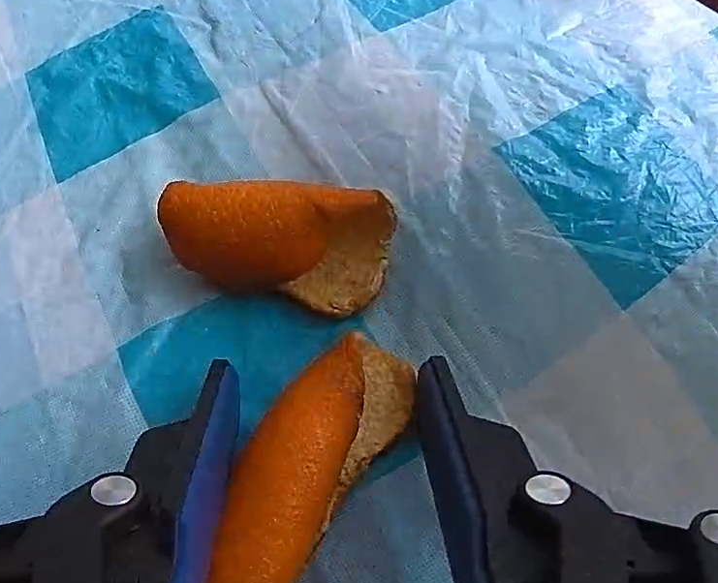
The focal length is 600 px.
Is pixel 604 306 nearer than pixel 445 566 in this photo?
No

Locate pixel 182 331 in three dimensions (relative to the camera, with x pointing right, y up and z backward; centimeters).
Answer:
(-4.1, -1.0, -13.5)

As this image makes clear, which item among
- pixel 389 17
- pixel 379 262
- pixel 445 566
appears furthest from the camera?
pixel 389 17

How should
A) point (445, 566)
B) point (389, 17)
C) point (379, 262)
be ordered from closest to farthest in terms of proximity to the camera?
point (445, 566) → point (379, 262) → point (389, 17)

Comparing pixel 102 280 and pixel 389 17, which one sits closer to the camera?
pixel 102 280

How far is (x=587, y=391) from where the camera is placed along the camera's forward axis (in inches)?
5.05

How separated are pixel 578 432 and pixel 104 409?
10.7cm

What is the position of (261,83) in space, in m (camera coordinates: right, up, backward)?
(-0.029, 0.061, -0.166)

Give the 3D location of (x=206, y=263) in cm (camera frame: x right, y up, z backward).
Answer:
(-3.4, 0.6, -12.9)

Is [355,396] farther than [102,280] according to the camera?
No

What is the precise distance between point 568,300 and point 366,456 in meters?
0.061

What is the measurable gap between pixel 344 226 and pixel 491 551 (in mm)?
78

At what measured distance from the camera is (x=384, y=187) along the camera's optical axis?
0.496 feet

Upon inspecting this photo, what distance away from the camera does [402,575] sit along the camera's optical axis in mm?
113

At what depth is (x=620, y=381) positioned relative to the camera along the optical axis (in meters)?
0.129

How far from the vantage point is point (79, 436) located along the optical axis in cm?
12.3

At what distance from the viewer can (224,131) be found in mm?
159

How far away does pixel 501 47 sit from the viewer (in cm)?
17.2

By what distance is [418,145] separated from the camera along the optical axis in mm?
157

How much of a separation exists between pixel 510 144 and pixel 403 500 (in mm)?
97

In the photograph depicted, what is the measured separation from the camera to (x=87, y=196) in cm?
15.0

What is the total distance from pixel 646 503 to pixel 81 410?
130 millimetres

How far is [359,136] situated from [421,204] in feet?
0.088
